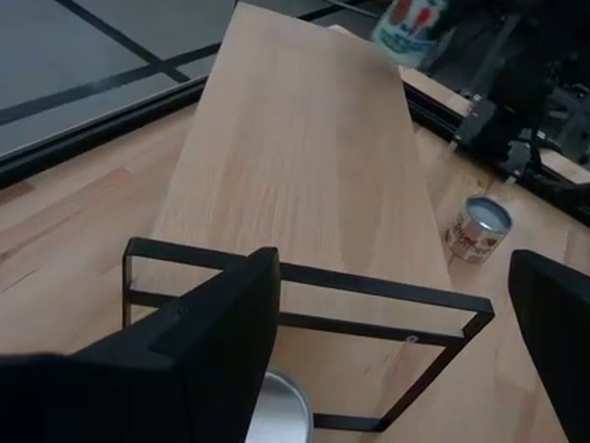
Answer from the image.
How far ahead of your fingertips is the teal-sided can at (401, 34), counting only the way the gripper faces?
Options: 147.2 centimeters | 76.9 centimeters | 40.2 centimeters
Answer:
40.2 centimeters
wrist cam: the teal-sided can at (401, 34) above or below the jaws' center line, how far
Options: up: 5.0 centimeters | down: 5.0 centimeters
Answer:
up: 5.0 centimeters
